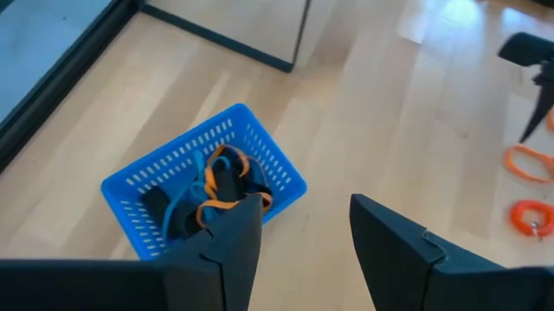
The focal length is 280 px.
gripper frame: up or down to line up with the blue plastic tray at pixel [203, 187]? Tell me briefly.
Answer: Go down.
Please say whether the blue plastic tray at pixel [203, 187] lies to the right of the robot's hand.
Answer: no
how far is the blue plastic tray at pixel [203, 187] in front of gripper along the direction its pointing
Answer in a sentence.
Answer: Counting only the direction the gripper points, the blue plastic tray at pixel [203, 187] is ahead of the jaw tips by 15.8 centimetres.
